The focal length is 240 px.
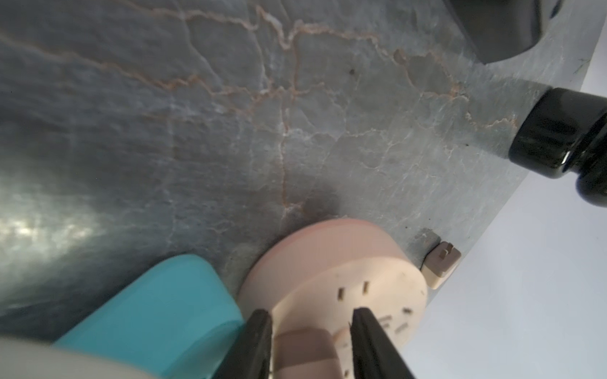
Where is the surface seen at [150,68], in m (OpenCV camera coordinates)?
(-0.038, -0.028, 0.060)

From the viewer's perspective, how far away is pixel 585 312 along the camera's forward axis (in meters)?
0.421

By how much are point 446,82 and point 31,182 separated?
0.581ft

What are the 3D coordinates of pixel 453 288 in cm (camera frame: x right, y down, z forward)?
(32.9, 20.1, 53.1)

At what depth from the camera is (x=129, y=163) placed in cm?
6.8

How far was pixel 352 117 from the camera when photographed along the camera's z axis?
10.8cm

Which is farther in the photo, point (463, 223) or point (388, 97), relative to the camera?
point (463, 223)

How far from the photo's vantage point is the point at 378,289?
0.340 ft

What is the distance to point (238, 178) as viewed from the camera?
9.0cm

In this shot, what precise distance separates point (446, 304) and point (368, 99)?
1.917 ft

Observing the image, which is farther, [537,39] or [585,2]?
[585,2]

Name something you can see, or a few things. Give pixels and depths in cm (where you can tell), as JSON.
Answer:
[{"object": "round pink socket", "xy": [332, 263], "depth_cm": 9.3}, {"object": "pink plug", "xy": [304, 356]}]

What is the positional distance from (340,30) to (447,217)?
0.850 feet

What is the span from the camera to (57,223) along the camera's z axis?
6.5cm

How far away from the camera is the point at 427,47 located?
114 mm

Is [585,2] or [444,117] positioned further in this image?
[585,2]

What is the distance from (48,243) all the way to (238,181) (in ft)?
0.173

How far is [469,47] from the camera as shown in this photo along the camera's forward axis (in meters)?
0.134
